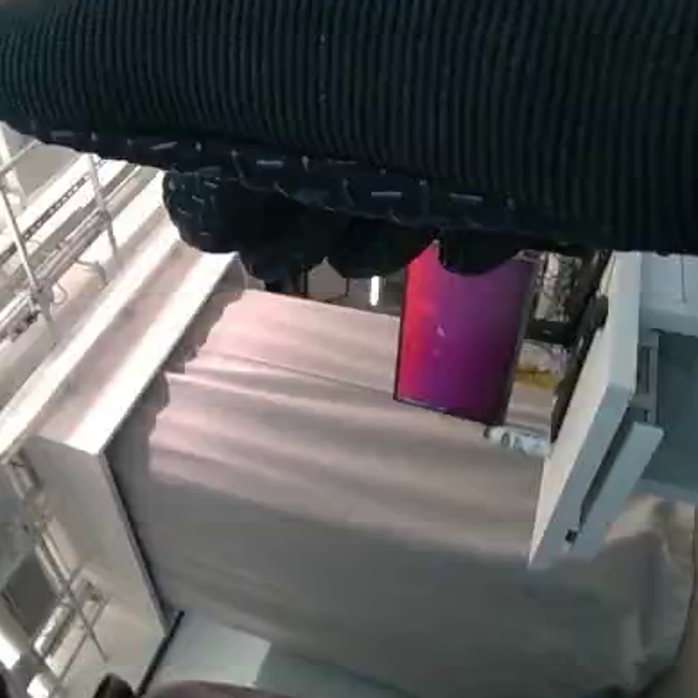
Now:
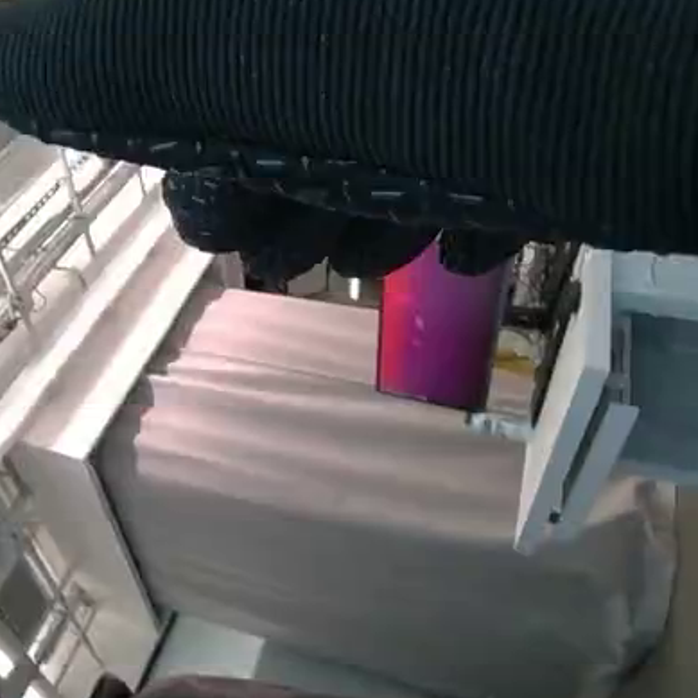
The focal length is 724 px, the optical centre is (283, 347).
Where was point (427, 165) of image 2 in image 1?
on the gripper
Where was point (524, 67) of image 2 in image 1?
on the gripper
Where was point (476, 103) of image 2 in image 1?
on the gripper
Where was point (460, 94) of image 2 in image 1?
on the gripper
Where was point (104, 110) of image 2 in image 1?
on the gripper
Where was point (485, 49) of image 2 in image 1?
on the gripper
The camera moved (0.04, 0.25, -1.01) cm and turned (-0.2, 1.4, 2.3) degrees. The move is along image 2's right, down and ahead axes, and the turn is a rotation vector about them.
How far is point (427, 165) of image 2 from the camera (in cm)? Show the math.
Match in image 1: it moves with the camera, so can't triangulate
Depth by eye ~ 6.7 cm
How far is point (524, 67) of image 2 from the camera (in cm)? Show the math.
Match in image 1: it moves with the camera, so can't triangulate
Depth by eye ~ 6.1 cm
